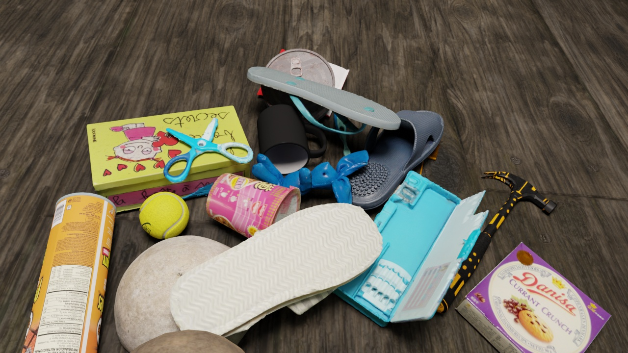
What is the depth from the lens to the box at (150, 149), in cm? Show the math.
Opposite edges: (91, 173), (252, 151)
Actual size across the line of sight ≈ 24.6 cm
Size in the image = sqrt((252 - 91)^2 + (173 - 151)^2) = 162 px
Focal length ≈ 450 px
Distance from the camera = focal length * actual size / size in the image = 450 * 24.6 / 162 = 68.3 cm
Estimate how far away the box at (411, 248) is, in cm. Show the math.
Opposite edges: (446, 189), (373, 321)
Actual size across the line of sight ≈ 20.6 cm
Size in the image = sqrt((446 - 373)^2 + (321 - 189)^2) = 151 px
Distance from the camera = focal length * actual size / size in the image = 450 * 20.6 / 151 = 61.4 cm
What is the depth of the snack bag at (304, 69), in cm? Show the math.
Opposite edges: (276, 54), (347, 77)
Actual size across the line of sight ≈ 14.3 cm
Size in the image = sqrt((347 - 276)^2 + (77 - 54)^2) = 75 px
Distance from the camera = focal length * actual size / size in the image = 450 * 14.3 / 75 = 85.8 cm
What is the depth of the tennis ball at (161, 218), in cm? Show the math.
Opposite edges: (138, 215), (189, 215)
Actual size across the line of sight ≈ 7.0 cm
Size in the image = 189 - 138 = 51 px
Distance from the camera = focal length * actual size / size in the image = 450 * 7.0 / 51 = 61.8 cm
